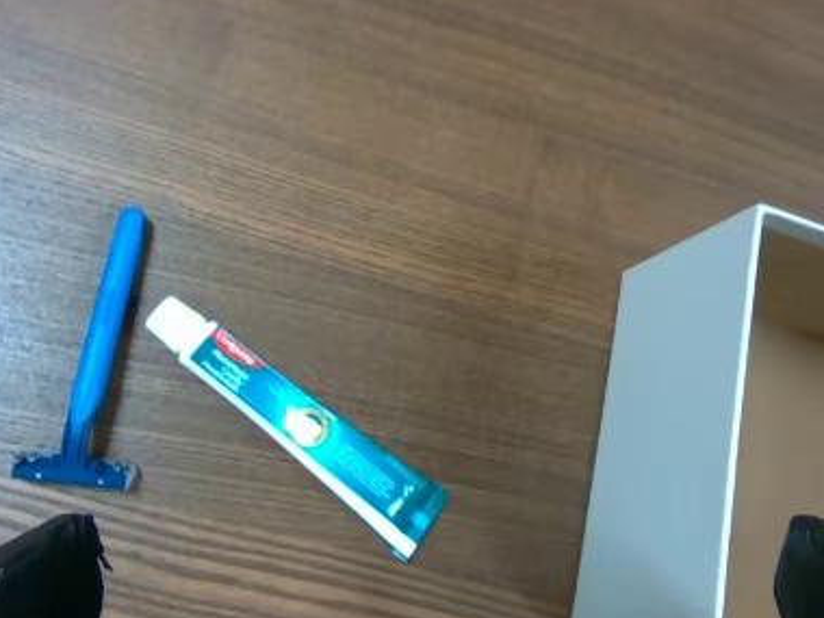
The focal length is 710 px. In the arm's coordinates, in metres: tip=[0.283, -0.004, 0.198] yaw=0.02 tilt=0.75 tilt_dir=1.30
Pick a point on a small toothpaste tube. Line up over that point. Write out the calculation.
Small toothpaste tube: pixel (391, 495)
Going straight down, the gripper lands at: (305, 506)
Error right in the picture ≈ 0.034 m
Error up in the picture ≈ 0.004 m
Picture right, in the arm's axes = (cos(yaw), sin(yaw)) = (cos(0.02), sin(0.02)) = (1.000, 0.020)
Picture up, in the arm's axes = (-sin(yaw), cos(yaw)) = (-0.020, 1.000)
Move = error right * picture right + error up * picture up = 0.034 * (1.000, 0.020) + 0.004 * (-0.020, 1.000) = (0.034, 0.005) m
New position = tip + move = (0.283, -0.004) + (0.034, 0.005) = (0.317, 0.001) m
Length of the move = sqrt(0.034^2 + 0.005^2) = 0.034 m
Lined up before the move (within 0.02 m)? 0.034 >= 0.02, so no
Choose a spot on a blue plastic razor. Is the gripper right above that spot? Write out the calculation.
Blue plastic razor: pixel (48, 469)
Going straight down, the gripper lands at: (305, 506)
Error right in the picture ≈ -0.097 m
Error up in the picture ≈ 0.013 m
Picture right, in the arm's axes = (cos(yaw), sin(yaw)) = (cos(0.02), sin(0.02)) = (1.000, 0.020)
Picture up, in the arm's axes = (-sin(yaw), cos(yaw)) = (-0.020, 1.000)
Move = error right * picture right + error up * picture up = -0.097 * (1.000, 0.020) + 0.013 * (-0.020, 1.000) = (-0.097, 0.011) m
New position = tip + move = (0.283, -0.004) + (-0.097, 0.011) = (0.186, 0.007) m
Length of the move = sqrt((-0.097)^2 + 0.011^2) = 0.098 m
Lined up (within 0.02 m)? 0.098 >= 0.02, so no
